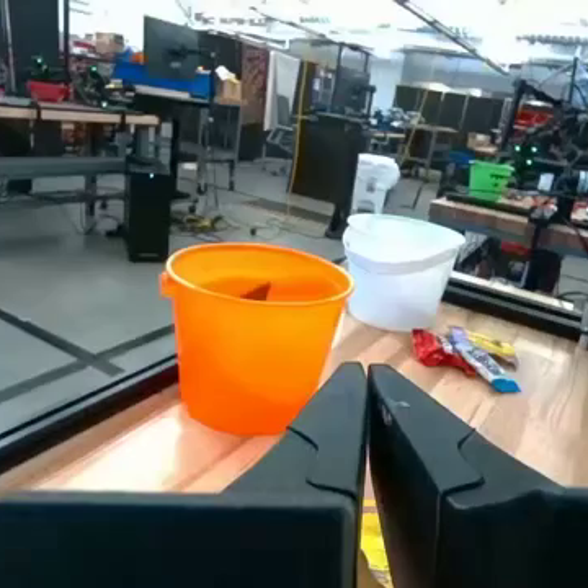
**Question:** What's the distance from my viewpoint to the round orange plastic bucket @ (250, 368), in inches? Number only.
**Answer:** 14.6

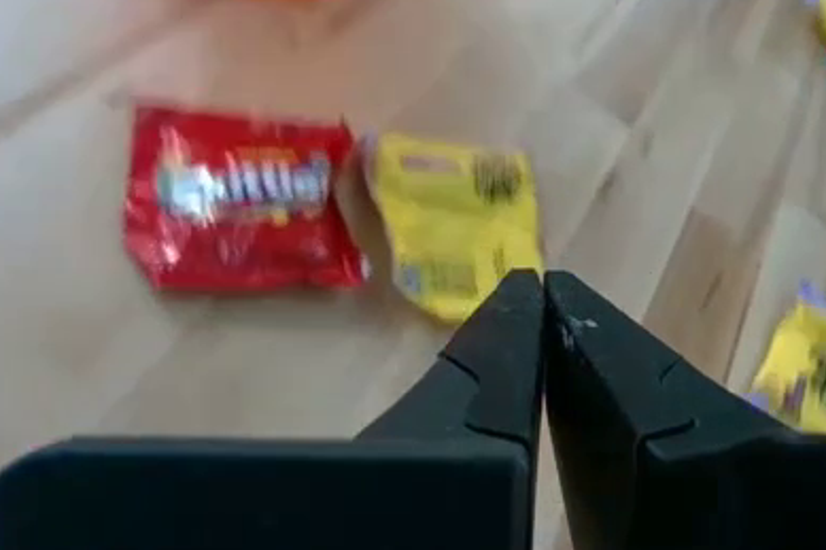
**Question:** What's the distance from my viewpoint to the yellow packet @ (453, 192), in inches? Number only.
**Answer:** 10.6

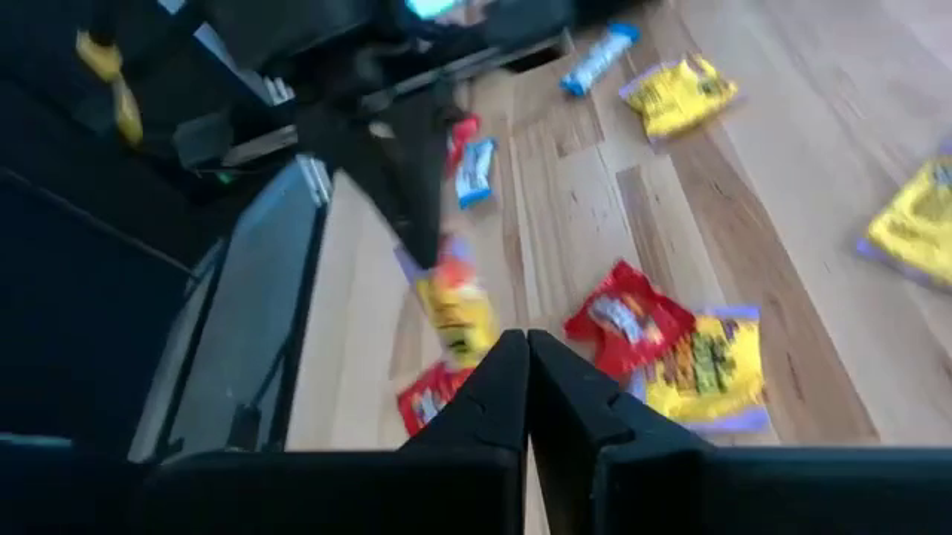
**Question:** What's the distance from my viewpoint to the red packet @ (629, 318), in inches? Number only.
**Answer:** 12.0

